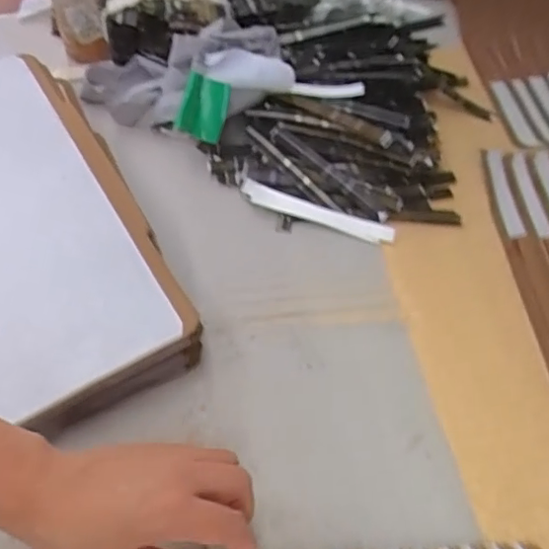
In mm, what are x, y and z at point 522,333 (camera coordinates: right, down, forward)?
(211, 50, 483)

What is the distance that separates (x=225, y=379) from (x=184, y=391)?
35 mm

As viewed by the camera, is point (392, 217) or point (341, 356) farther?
point (392, 217)

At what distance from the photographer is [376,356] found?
1.548 feet

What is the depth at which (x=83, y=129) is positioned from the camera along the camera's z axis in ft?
1.864

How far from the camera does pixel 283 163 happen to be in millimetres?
570

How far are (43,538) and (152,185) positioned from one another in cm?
39.4

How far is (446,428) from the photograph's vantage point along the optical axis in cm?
43.9

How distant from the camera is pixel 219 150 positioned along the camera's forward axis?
1.983 feet

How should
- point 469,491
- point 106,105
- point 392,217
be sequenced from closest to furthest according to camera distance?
point 469,491 < point 392,217 < point 106,105

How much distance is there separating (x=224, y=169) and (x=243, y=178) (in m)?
0.034

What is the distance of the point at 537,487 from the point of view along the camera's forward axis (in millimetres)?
409

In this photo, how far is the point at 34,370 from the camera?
44.8cm

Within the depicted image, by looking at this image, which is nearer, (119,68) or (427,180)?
(427,180)

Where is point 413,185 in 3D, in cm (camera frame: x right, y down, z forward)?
(14.0, -9.0, 57.3)

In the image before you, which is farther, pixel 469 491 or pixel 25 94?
pixel 25 94

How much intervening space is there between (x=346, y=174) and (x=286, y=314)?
0.161 meters

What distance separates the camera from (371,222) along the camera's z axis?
550 mm

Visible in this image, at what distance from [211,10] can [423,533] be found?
0.550 metres

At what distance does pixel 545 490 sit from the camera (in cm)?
40.8

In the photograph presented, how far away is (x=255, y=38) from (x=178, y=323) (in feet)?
1.084

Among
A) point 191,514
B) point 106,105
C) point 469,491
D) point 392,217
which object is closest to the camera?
point 191,514

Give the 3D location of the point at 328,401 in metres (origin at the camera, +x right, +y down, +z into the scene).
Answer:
(0.043, 0.102, 0.456)
